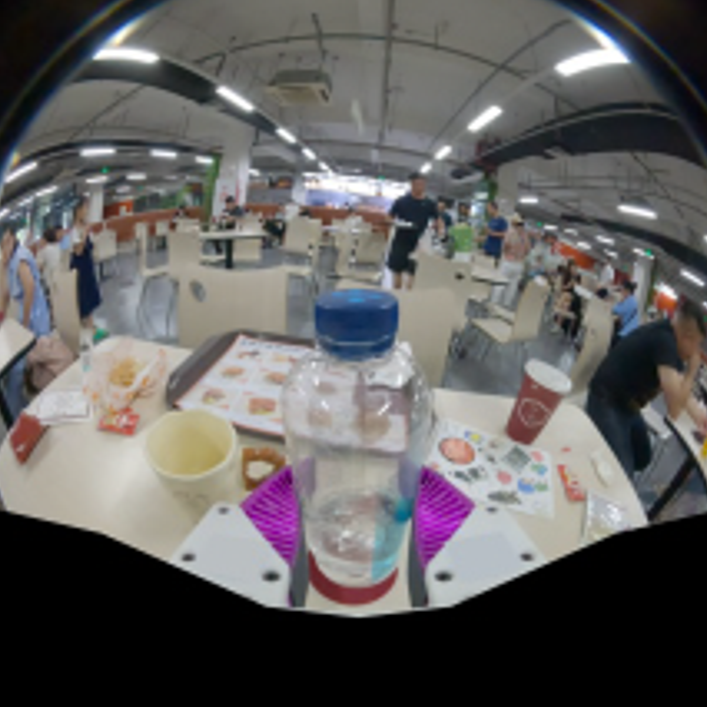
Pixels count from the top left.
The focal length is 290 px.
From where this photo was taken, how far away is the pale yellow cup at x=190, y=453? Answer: Roughly 0.26 m from the viewpoint.
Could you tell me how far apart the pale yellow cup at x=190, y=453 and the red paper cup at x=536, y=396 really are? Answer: Just about 0.47 m.
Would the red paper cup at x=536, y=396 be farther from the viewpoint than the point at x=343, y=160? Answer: no
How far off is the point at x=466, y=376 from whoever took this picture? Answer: I'd estimate 2.28 m.
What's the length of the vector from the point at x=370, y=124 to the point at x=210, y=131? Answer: About 3.68 m apart.
